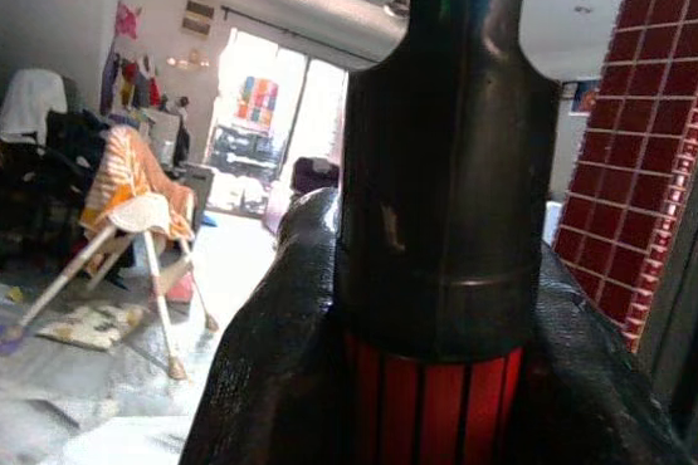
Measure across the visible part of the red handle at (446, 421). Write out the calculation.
Actual span ≈ 1.8 cm
Opposite edges: (354, 414), (504, 426)
Span in the image = √((504 − 354)² + (426 − 414)²) = 150 px
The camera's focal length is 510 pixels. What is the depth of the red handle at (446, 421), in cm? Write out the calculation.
Depth = focal length × actual span / span in the image = 510 × 1.8 / 150 = 6.1 cm
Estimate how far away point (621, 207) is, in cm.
68.0
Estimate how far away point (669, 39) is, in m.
0.690
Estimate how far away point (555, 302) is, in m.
0.063
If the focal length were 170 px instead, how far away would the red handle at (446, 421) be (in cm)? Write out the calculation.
Depth = focal length × actual span / span in the image = 170 × 1.8 / 150 = 2.0 cm
